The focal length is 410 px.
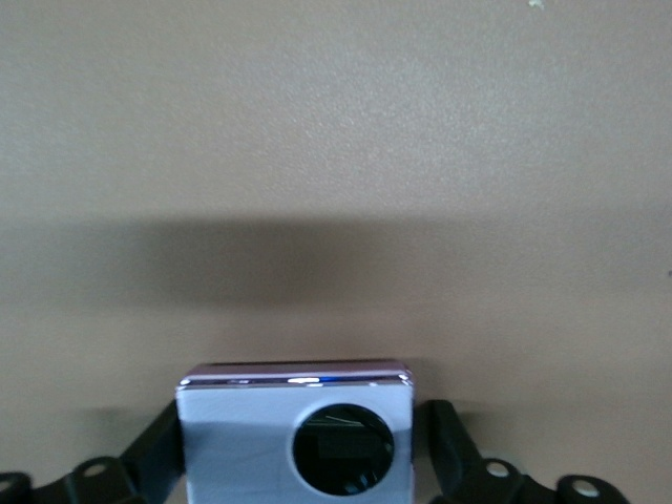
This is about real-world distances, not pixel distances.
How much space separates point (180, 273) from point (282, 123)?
5.9 centimetres

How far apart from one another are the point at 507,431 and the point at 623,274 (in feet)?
0.217

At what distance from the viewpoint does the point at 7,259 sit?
0.433ft

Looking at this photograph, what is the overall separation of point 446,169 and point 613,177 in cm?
5.4

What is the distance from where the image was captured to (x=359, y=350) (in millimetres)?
137

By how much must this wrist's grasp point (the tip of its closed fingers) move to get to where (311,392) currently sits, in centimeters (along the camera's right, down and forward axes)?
(0.2, -2.2, -4.3)

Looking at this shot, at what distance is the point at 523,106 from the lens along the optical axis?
125mm

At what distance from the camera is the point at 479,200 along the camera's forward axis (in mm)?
130

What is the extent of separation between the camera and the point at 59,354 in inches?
5.39

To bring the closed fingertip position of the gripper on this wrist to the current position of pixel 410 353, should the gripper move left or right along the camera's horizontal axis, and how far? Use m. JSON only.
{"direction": "right", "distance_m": 0.034}

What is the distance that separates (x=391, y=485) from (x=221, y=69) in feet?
0.454

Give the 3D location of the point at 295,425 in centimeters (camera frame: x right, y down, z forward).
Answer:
(-1.3, 5.1, 12.2)

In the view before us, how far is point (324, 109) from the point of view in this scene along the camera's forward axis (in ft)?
0.411

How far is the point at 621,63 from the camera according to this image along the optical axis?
0.405 feet

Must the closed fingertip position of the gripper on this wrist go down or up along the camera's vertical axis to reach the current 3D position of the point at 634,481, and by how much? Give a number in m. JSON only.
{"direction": "down", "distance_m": 0.018}

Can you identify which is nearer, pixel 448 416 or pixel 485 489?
pixel 485 489

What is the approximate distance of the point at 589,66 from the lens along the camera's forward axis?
0.405ft

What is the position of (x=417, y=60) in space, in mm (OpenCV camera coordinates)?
(24, -60, 123)

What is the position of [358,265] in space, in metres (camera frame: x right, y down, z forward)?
(0.006, 0.003, 0.133)

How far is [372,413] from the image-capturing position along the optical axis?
0.122 m

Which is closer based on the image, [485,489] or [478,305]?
[485,489]

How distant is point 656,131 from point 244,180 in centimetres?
13.1

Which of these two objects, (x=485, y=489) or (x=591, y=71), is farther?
(x=591, y=71)

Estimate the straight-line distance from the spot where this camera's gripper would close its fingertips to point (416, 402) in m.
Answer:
0.046

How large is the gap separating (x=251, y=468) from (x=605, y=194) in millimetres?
142
